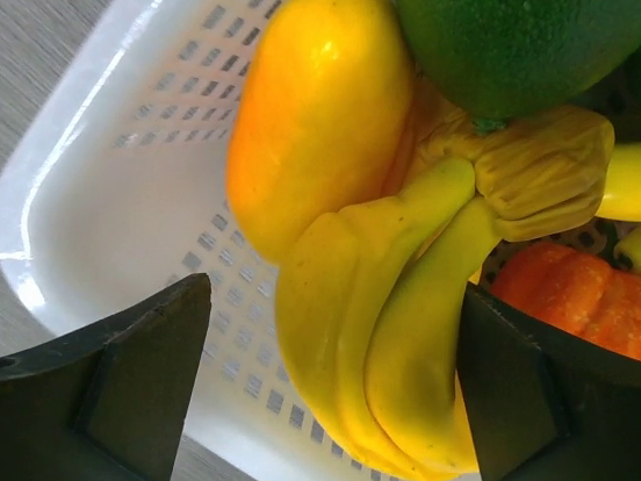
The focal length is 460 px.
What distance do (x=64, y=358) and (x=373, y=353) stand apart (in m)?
0.075

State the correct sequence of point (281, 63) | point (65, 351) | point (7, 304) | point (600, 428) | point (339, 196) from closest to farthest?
point (600, 428)
point (65, 351)
point (281, 63)
point (339, 196)
point (7, 304)

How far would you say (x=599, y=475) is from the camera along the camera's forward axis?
0.218 ft

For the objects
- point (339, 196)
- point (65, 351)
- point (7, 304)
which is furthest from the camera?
point (7, 304)

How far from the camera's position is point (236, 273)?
176mm

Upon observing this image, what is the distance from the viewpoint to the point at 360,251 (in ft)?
0.394

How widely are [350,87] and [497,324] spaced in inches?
2.66

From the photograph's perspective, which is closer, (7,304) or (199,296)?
(199,296)

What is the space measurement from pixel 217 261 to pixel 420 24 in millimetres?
111

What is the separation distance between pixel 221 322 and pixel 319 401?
0.049m

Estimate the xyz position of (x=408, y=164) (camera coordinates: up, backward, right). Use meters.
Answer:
(0.024, -0.141, 0.027)

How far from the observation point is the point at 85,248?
0.135 m

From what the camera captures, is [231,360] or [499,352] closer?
[499,352]

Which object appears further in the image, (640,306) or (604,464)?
(640,306)

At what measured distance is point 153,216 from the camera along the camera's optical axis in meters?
0.160

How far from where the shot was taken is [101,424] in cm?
8.4

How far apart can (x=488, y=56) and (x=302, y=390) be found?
100 mm

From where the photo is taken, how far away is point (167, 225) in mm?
165

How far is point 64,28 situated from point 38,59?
0.063 ft

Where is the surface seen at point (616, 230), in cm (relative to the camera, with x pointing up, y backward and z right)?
(0.4, -18.3, 12.2)

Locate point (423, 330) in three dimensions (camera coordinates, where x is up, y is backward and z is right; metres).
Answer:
(-0.024, -0.121, 0.027)

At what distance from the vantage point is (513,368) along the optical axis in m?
0.092

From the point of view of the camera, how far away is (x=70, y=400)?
0.074 meters
